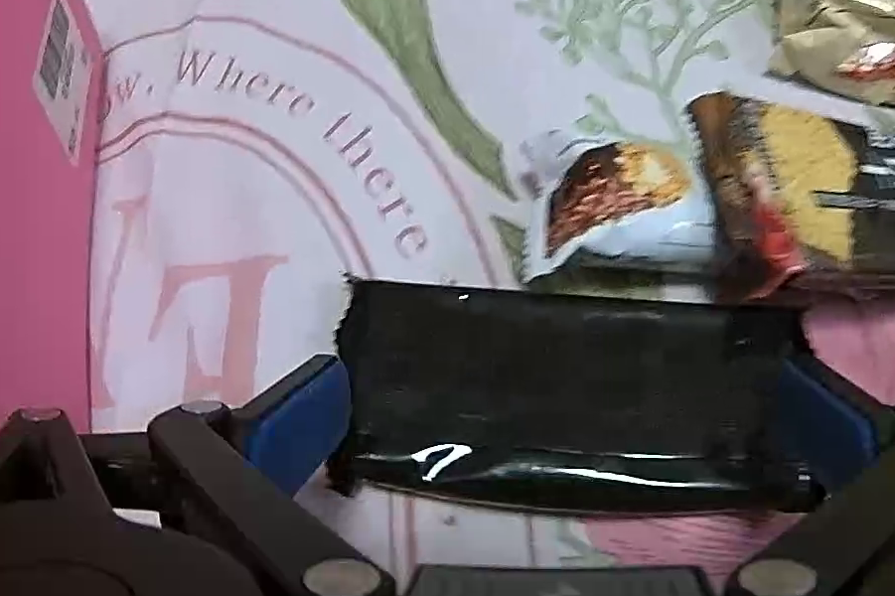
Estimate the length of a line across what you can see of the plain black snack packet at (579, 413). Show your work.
True size ≈ 5.4 cm
Endpoints: (573, 516), (587, 297)
Size in pixels = √((587 − 573)² + (516 − 297)²) = 219 px
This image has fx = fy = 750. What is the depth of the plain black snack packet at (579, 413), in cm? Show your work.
Distance = focal length × true size ÷ size in pixels = 750 × 5.4 ÷ 219 = 18.5 cm
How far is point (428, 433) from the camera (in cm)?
16.6
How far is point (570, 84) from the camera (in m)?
0.256
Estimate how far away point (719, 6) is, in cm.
29.1
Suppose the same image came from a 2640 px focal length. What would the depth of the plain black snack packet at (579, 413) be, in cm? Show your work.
Distance = focal length × true size ÷ size in pixels = 2640 × 5.4 ÷ 219 = 65.1 cm
